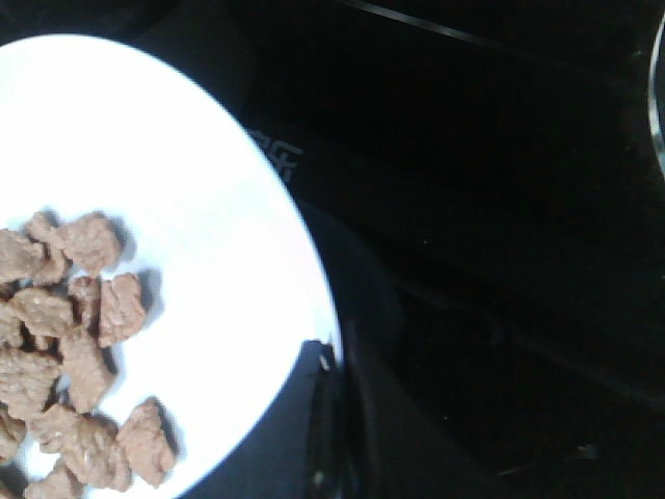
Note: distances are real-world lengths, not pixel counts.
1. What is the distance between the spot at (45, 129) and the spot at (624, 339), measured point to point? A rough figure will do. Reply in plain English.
The actual distance between the spot at (45, 129) and the spot at (624, 339) is close to 19 cm.
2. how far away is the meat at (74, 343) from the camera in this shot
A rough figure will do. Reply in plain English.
The z-distance from the camera to the meat at (74, 343) is 15 cm.
